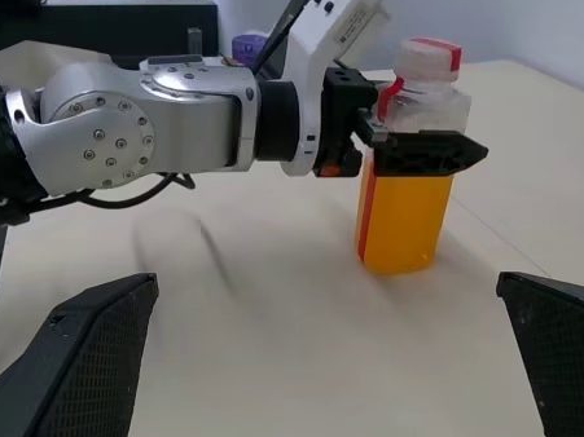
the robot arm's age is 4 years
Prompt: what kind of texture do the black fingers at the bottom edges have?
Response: a fine grid-like texture

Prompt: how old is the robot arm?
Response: 4 years

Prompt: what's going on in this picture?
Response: a silver and black robot arm has its black gripper at a clear bottle with orange contents on a pale table, with two dark gripper fingers in the foreground.

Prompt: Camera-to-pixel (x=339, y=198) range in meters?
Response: 0.459 m

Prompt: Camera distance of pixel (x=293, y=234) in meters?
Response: 0.408 m

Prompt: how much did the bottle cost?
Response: can't tell from the photo

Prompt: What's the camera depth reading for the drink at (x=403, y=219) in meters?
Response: 0.347 m

